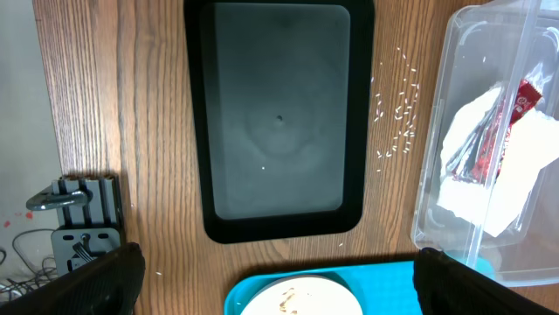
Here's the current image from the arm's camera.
Distance of the black tray at pixel (x=280, y=52) from the gripper fingertips? In mm, please. 267
